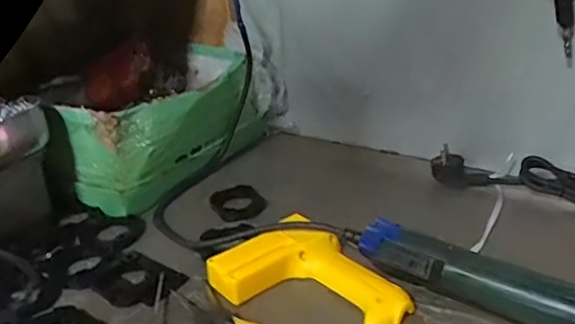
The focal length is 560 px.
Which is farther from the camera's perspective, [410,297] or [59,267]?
[59,267]

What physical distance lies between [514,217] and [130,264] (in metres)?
0.38

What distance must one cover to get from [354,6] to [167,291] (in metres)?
0.36

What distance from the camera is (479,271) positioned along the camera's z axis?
1.404ft

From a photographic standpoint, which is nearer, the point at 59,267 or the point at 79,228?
the point at 59,267

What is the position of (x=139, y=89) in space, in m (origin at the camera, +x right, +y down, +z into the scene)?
(-0.188, -0.092, 0.717)

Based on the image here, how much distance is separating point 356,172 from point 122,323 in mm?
307

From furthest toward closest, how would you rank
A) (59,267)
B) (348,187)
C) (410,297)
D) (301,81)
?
(301,81) → (348,187) → (59,267) → (410,297)

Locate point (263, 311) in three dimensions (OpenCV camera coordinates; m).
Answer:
(-0.019, 0.119, 0.447)

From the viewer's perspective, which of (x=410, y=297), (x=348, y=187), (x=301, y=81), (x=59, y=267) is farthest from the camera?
(x=301, y=81)

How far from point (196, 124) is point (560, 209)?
1.295 feet

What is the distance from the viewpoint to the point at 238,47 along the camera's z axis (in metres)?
0.69

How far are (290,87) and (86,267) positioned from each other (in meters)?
0.35

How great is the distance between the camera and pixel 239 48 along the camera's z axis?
696mm

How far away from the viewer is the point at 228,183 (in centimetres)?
75.6

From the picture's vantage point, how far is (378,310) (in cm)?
43.0

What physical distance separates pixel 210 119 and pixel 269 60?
13.7 centimetres

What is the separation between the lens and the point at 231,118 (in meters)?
0.68

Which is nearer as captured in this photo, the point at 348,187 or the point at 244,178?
the point at 348,187

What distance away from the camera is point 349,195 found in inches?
25.44

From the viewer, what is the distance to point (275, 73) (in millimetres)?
738

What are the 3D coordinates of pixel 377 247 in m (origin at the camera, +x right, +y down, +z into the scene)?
(0.075, 0.071, 0.466)

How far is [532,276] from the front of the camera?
410 mm
